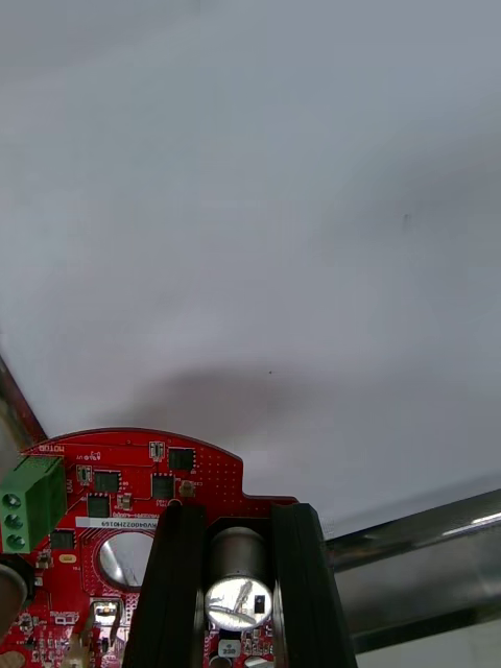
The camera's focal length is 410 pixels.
**Question:** Seen from the camera, which is farther off, point [389, 203] or the held round red circuit board at pixel [135, 474]?
**Answer:** point [389, 203]

**Question:** depth of point [295, 219]
I need it in m.
**Answer:** 0.128 m

**Question:** Give me the depth of point [55, 485]. I need it in m.
**Answer:** 0.101 m

**Question:** Of the two, point [71, 642] and point [71, 400], which one is farther back?
**Answer:** point [71, 400]

